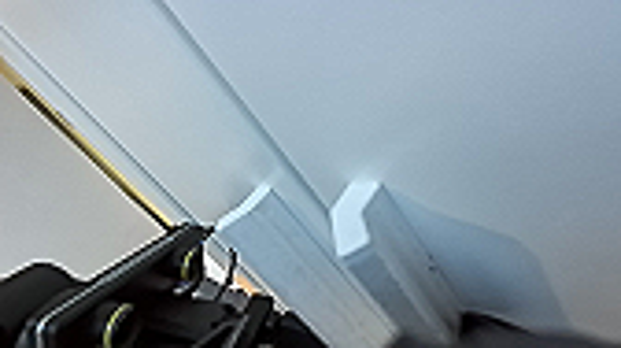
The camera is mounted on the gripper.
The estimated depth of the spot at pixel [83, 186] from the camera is 1.8 m.
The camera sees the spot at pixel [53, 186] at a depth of 1.7 m.
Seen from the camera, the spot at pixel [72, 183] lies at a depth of 1.7 m.
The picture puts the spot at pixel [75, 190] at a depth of 1.7 m.
